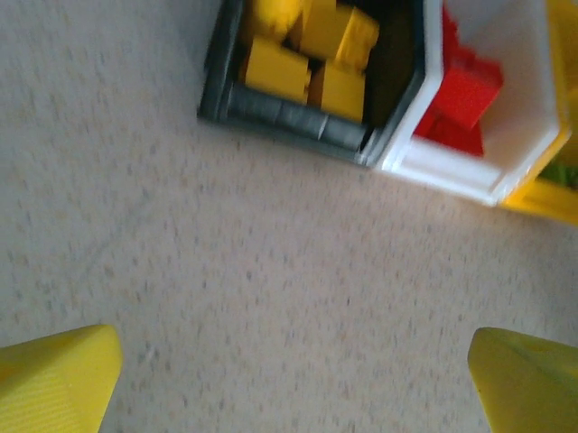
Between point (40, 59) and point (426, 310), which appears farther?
point (426, 310)

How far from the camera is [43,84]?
19.8 cm

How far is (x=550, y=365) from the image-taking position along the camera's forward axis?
0.224 feet

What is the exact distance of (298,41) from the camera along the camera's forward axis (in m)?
0.25

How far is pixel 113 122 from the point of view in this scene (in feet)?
0.68

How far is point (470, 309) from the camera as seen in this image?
28.5cm

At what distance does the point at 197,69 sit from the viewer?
0.24m

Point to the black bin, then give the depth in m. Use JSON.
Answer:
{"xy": [289, 115], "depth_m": 0.210}

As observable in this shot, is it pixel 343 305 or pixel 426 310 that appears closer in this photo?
pixel 343 305

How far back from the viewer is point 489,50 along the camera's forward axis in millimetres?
305

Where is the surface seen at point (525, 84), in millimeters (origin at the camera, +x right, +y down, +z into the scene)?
(182, -102, 268)

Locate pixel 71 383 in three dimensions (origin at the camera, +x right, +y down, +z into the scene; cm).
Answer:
(-4.7, 3.6, 7.5)

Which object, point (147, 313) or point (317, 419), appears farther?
point (317, 419)

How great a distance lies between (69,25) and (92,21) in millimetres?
14

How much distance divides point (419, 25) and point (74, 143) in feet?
0.71

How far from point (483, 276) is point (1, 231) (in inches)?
13.30

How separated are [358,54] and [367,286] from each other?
0.16 m

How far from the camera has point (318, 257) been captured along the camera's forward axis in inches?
9.51
